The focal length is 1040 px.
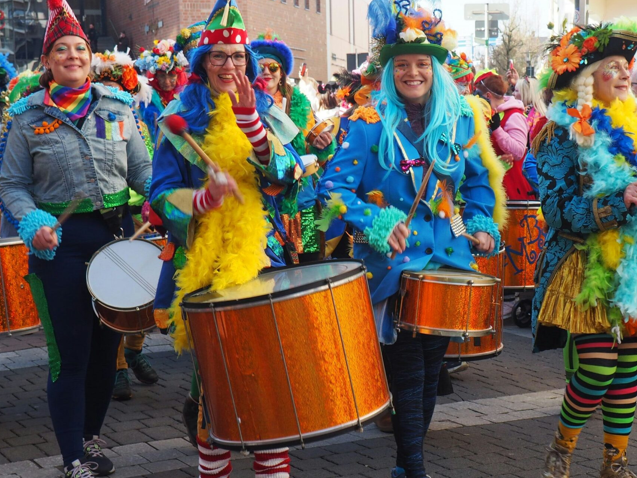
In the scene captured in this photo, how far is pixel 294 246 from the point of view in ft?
14.6

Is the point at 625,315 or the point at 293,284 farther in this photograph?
the point at 625,315

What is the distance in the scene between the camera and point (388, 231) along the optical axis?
165 inches

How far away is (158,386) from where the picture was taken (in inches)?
274

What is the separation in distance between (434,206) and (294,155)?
659 mm

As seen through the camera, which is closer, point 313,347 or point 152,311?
point 313,347

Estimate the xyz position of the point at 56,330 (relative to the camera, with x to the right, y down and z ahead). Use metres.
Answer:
(-1.18, 0.41, 4.64)

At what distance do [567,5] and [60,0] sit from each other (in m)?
32.6

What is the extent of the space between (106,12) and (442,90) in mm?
37910

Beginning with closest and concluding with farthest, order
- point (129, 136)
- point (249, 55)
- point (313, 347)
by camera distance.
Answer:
1. point (313, 347)
2. point (249, 55)
3. point (129, 136)

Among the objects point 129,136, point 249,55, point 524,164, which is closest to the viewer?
point 249,55

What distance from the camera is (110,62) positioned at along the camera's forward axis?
779 cm

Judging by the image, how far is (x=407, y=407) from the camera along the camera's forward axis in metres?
4.34

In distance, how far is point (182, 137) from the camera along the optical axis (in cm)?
395

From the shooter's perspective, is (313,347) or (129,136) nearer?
(313,347)

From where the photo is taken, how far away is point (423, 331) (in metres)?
4.21

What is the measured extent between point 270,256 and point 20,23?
116 ft

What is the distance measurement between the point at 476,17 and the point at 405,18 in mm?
41561

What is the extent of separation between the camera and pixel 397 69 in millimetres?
4447

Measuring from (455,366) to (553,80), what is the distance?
2288 millimetres

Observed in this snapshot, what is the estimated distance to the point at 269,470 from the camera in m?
4.11

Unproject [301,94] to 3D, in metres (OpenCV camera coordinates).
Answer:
(-0.10, -0.90, 6.51)

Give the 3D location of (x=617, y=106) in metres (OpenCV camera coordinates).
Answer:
(1.30, -0.58, 4.56)
